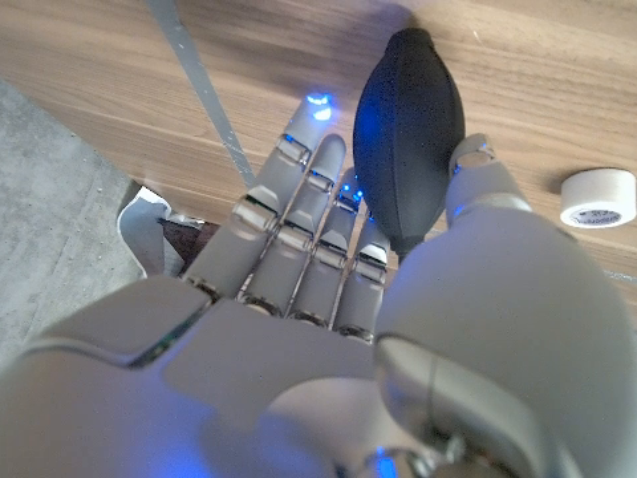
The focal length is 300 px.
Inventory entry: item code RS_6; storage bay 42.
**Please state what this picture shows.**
The picture shows a grey robotic hand beside a black, bulb-shaped object on a wood-grain surface, with a white roll nearby.

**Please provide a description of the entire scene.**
A grey robotic hand with blue lights reaches over a wood-grain surface, with a black, tapered object between its thumb and fingers. A white roll lies to the right, and a grey strip runs across the surface at the upper left. A grey floor is visible at the left, along with a partly hidden white and dark brown item near the edge of the surface.

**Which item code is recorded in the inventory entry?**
RS_6

**How distant is the spot at x=212, y=161 from the tape roll at pixel x=599, y=197?**
In the real scene, the tape roll at pixel x=599, y=197 and the spot at x=212, y=161 are separated by 35.0 centimeters, point to point.

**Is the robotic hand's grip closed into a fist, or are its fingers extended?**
Fingers extended

